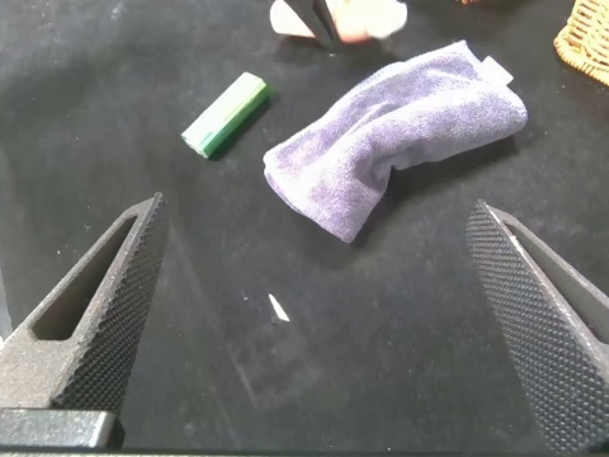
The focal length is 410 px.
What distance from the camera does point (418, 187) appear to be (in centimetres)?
29.1

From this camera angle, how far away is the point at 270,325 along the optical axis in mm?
271

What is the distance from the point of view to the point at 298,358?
0.844 ft

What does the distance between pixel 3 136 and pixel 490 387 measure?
504 mm

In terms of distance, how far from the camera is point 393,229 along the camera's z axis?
0.282 m

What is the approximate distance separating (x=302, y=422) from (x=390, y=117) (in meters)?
0.195

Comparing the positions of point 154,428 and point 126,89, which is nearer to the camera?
point 154,428

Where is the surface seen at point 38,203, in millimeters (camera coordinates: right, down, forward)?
(-246, -23, 369)

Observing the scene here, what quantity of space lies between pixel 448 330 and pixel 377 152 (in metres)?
0.116

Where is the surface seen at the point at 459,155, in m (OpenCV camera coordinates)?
(0.109, -0.051, 0.295)

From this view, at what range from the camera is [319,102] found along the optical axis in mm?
348

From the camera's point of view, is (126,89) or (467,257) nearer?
(467,257)

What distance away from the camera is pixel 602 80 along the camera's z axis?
0.295 m

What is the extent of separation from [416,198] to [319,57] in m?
0.170

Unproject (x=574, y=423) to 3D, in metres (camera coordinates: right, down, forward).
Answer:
(0.051, 0.037, 0.079)

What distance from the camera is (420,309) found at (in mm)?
254

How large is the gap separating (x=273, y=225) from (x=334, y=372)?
0.113 metres

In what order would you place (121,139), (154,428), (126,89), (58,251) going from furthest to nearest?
(126,89) → (121,139) → (58,251) → (154,428)

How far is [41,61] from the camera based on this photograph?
0.472 metres

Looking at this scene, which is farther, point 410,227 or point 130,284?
point 410,227

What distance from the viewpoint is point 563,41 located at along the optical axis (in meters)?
0.308

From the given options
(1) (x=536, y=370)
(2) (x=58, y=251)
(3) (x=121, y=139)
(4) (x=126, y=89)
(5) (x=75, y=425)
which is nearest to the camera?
(5) (x=75, y=425)

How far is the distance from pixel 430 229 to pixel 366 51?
179mm
